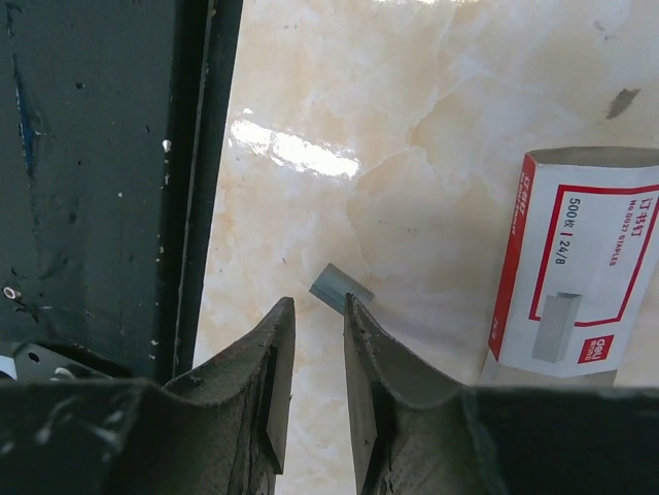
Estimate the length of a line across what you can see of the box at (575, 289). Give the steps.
Physical span ≈ 7.1 cm
Edges: (558, 376), (603, 148)
Span in pixels = √((603 − 558)² + (376 − 148)²) = 232 px
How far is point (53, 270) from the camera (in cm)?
19.1
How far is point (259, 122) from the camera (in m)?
0.137
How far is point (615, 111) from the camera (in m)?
0.109
